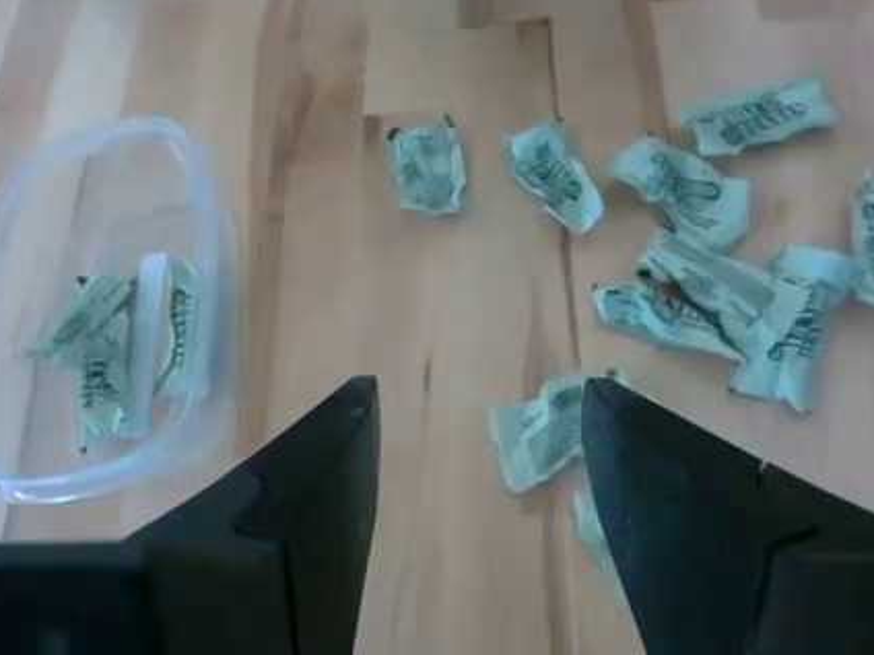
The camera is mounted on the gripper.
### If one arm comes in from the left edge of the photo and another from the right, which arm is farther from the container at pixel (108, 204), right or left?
right

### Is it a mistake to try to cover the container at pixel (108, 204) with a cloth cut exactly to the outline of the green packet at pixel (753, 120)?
yes

